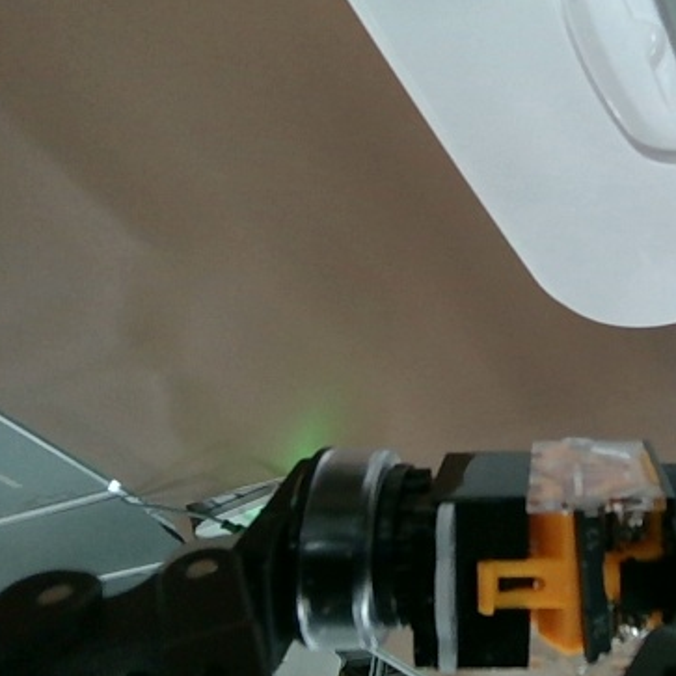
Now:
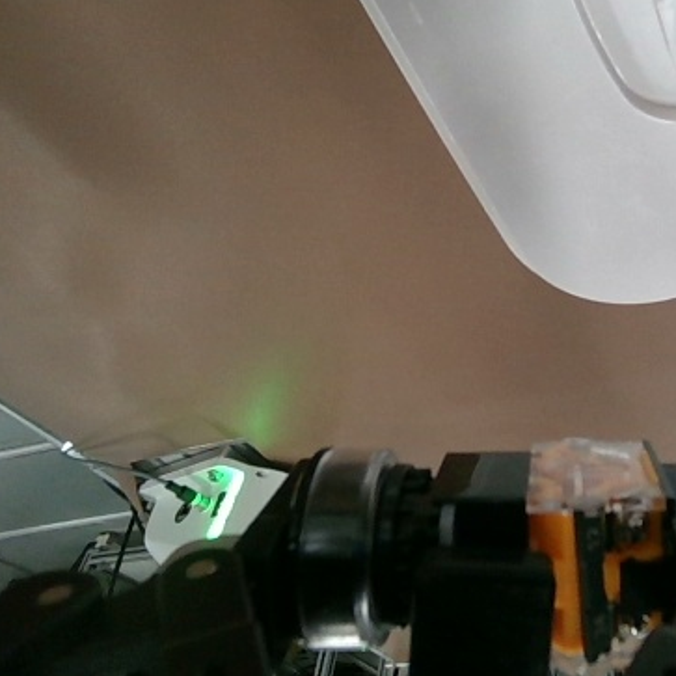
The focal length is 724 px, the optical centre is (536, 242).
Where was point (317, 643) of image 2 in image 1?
moved
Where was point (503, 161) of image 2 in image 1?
[529, 208]
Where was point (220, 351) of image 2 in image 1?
[269, 392]
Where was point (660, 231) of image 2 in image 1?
[671, 261]
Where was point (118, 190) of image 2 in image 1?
[174, 250]
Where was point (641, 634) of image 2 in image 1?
moved
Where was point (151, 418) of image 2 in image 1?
[205, 460]
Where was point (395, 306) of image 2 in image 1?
[431, 341]
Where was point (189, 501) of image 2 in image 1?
hidden
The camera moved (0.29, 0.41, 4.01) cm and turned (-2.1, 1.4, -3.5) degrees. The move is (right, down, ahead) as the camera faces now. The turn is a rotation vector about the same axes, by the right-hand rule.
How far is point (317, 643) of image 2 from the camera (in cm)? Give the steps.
In image 1: it moved, so can't triangulate
Depth: about 12.0 cm
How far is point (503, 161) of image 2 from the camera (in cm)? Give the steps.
In image 1: (529, 208)
Lens distortion: small
Corrected for the turn = (529, 208) rotated by (2.1, -1.4, 3.5) degrees = (514, 180)
Shift in y = 180 - 161 = 19 px
Pixels from centre = 180 - 242 = -62 px
Depth = (focal length * move down - pixels from centre * move ahead) / shift = (724 * 0.41 - (-62) * 4.01) / 19 = (296.84 - (-248.62)) / 19 = 545.46 / 19 = 28.7 cm
